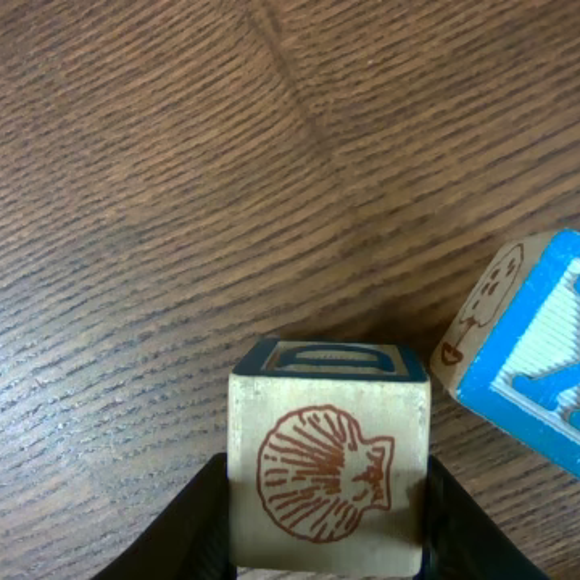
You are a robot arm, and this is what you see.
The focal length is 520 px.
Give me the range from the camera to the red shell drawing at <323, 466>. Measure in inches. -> About 3.0 in
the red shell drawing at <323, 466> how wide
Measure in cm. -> About 1.9 cm
